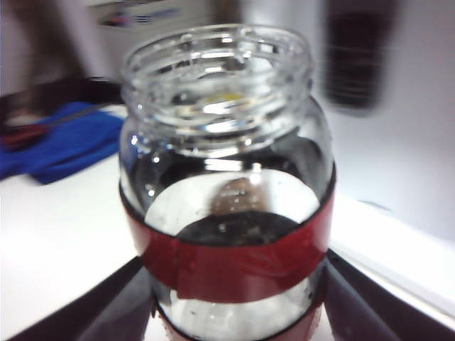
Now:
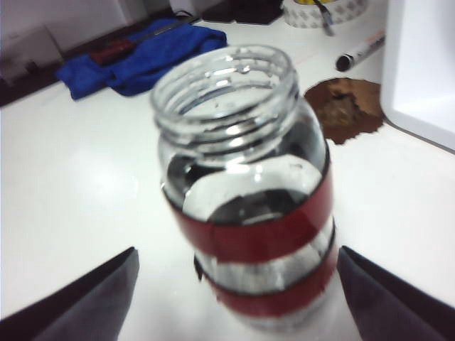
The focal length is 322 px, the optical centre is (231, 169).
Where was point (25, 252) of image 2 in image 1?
out of view
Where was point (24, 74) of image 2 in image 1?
out of view
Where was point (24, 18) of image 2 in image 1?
out of view
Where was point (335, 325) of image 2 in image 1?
out of view
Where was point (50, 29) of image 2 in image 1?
out of view
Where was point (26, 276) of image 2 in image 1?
out of view
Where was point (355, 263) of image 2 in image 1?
on the gripper
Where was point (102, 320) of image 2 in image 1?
on the gripper
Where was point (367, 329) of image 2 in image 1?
on the gripper
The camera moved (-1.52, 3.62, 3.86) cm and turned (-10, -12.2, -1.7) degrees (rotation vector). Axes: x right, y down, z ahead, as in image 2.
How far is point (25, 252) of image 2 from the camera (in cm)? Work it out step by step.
In image 1: out of view, so can't triangulate
Depth ≈ 25.1 cm
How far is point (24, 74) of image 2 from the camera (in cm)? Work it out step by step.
In image 1: out of view, so can't triangulate
Depth ≈ 323.1 cm
